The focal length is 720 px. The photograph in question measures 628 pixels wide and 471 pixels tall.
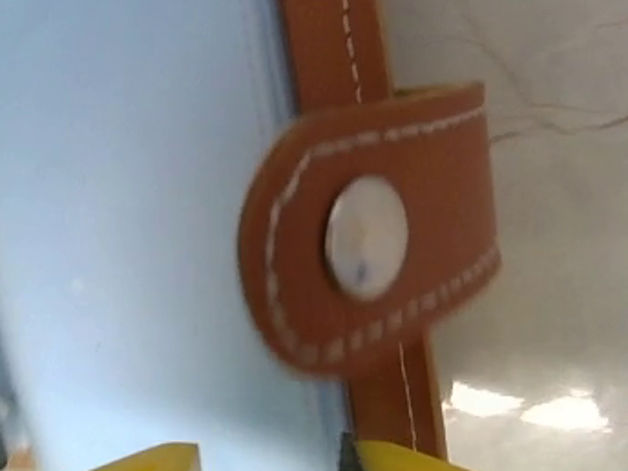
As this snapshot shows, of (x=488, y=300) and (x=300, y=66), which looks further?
(x=488, y=300)

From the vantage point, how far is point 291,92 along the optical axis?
3.46 inches

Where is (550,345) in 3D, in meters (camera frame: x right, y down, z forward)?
(0.037, 0.017, 0.115)

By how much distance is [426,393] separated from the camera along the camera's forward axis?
10.0 cm

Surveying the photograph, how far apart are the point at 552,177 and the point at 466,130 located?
24 mm

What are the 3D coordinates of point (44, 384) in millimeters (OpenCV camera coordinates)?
(-44, 24, 114)

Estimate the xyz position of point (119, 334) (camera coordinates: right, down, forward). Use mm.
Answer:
(-29, 15, 106)

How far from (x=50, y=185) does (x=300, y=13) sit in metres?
0.045

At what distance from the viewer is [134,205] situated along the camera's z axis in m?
0.099

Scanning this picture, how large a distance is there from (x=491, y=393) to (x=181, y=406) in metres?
0.050

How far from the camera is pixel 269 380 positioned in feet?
0.327

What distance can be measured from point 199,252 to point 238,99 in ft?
0.072

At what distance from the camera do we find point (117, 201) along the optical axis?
0.099 metres

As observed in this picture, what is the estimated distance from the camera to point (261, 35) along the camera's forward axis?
0.284 ft

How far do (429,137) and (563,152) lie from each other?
0.031m

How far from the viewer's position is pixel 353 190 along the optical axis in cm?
7.7

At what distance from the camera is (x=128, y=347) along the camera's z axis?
0.348ft

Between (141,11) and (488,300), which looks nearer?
(141,11)

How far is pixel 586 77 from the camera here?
10.3cm
